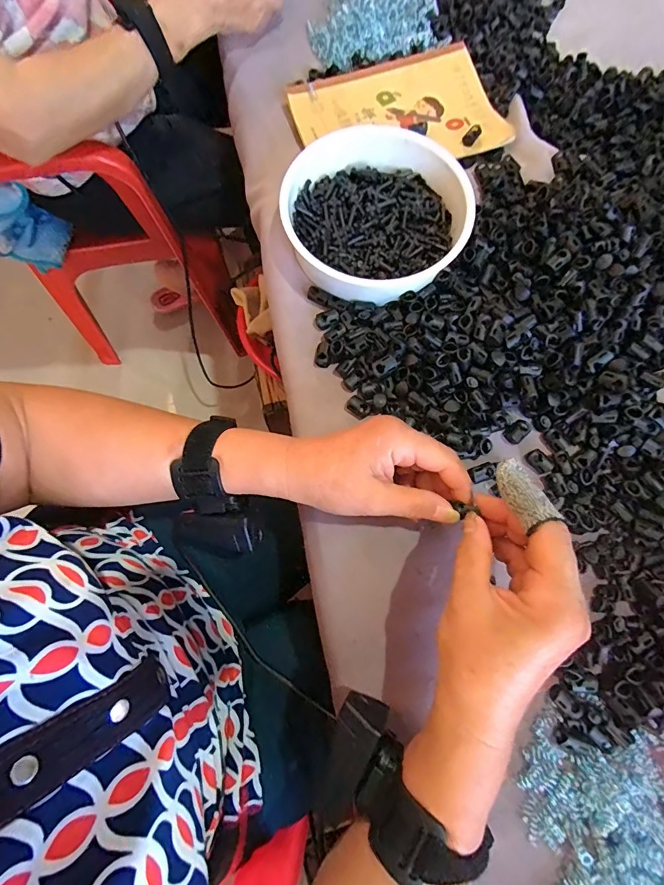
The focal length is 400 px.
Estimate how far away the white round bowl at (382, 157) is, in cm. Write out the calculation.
Edge pixels: (279, 215), (476, 215)
True size ~ 18.0 cm
Apparent size = 476 - 279 = 197 px
Distance = focal length * true size / apparent size = 400 * 18.0 / 197 = 36.5 cm
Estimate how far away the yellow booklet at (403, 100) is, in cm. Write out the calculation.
Edge pixels: (300, 142), (486, 94)
True size ~ 20.5 cm
Apparent size = sqrt((486 - 300)**2 + (142 - 94)**2) = 192 px
Distance = focal length * true size / apparent size = 400 * 20.5 / 192 = 42.7 cm
